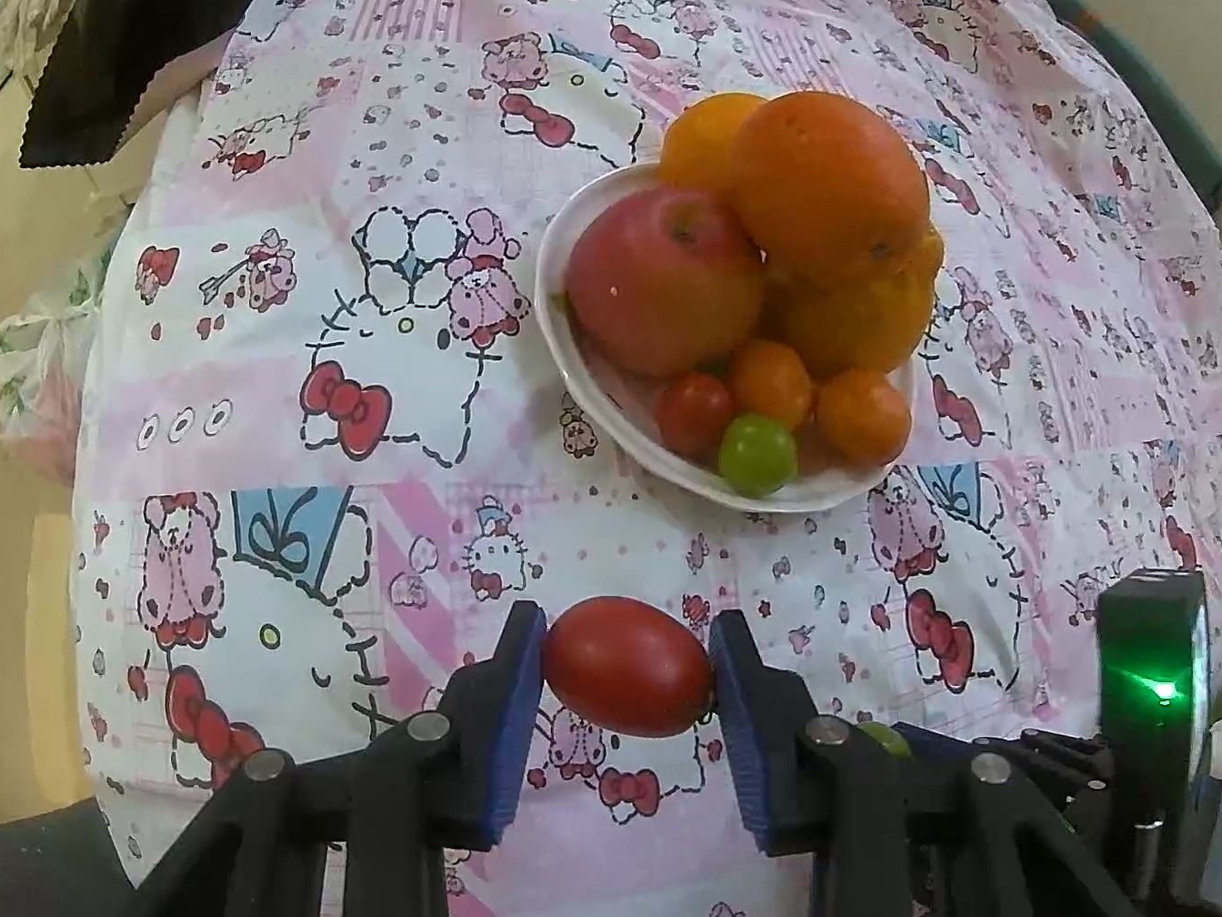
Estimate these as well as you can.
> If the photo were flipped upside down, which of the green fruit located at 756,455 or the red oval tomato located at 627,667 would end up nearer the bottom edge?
the green fruit
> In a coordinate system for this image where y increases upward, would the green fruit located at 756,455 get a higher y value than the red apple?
no
